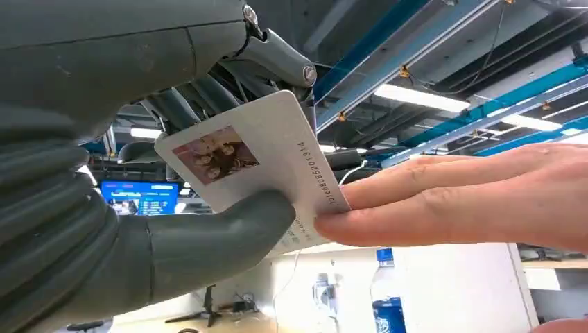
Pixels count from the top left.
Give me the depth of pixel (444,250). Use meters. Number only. 0.345
